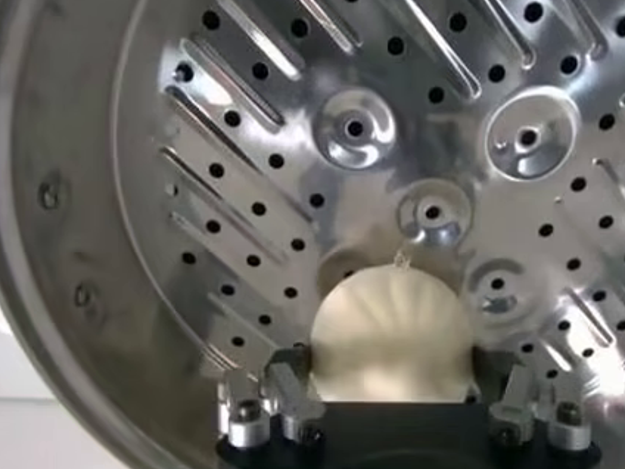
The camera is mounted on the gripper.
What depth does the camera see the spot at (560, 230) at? Roughly 0.208 m.
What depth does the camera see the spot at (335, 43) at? Roughly 0.187 m.
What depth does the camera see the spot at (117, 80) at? Roughly 0.196 m.
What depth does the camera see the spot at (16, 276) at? Roughly 0.169 m.
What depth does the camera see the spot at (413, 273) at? Roughly 0.233 m.
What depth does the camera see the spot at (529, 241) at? Roughly 0.213 m.
